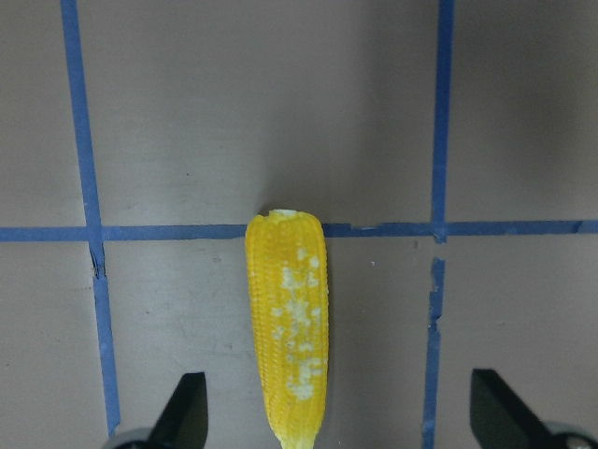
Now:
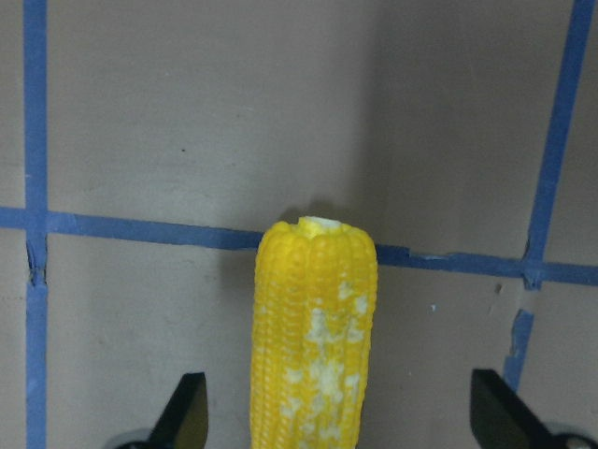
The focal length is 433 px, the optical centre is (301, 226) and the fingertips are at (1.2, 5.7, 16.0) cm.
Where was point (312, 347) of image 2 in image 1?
[286, 292]
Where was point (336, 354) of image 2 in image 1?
[302, 295]
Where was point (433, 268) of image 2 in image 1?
[368, 236]
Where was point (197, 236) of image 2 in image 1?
[204, 231]
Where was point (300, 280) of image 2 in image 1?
[272, 250]
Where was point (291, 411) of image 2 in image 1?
[279, 335]
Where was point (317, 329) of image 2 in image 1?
[287, 281]
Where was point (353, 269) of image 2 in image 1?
[305, 240]
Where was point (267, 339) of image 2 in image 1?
[258, 292]
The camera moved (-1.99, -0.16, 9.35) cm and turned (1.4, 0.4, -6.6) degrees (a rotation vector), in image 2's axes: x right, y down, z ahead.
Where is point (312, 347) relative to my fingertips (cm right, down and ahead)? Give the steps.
Match in image 1: (286, 292)
Lens distortion: small
With the camera's turn undone = (286, 292) rotated by (-1.4, -0.4, 6.6) degrees = (275, 301)
Parallax in y = 301 - 347 = -46 px
Pixels from centre = 301 - 226 = 75 px
Depth = (focal length * move down - pixels from centre * move ahead) / parallax = (433 * (-0.16) - 75 * 9.35) / (-46) = (-69.28 - 701.25) / (-46) = -770.53 / (-46) = 16.8 cm
Right of the camera = (x - centre x) * depth / focal length = (312 - 301) * 16.8 / 433 = 0.4 cm
Down from the camera = (y - centre y) * depth / focal length = (347 - 226) * 16.8 / 433 = 4.7 cm
Offset = (right, down, depth) - fingertips = (0.4, 4.7, 16.8) - (1.2, 5.7, 16.0) = (-0.8, -1.0, 0.8) cm
Between the fingers? maybe
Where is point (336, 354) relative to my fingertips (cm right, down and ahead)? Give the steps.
Match in image 1: (302, 295)
Lens distortion: small
With the camera's turn undone = (302, 295) rotated by (-1.4, -0.4, 6.6) degrees = (290, 305)
Parallax in y = 305 - 354 = -49 px
Pixels from centre = 305 - 226 = 79 px
Depth = (focal length * move down - pixels from centre * move ahead) / parallax = (433 * (-0.16) - 79 * 9.35) / (-49) = (-69.28 - 738.65) / (-49) = -807.93 / (-49) = 16.5 cm
Right of the camera = (x - centre x) * depth / focal length = (336 - 301) * 16.5 / 433 = 1.3 cm
Down from the camera = (y - centre y) * depth / focal length = (354 - 226) * 16.5 / 433 = 4.9 cm
Offset = (right, down, depth) - fingertips = (1.3, 4.9, 16.5) - (1.2, 5.7, 16.0) = (0.1, -0.8, 0.5) cm
Between the fingers? maybe
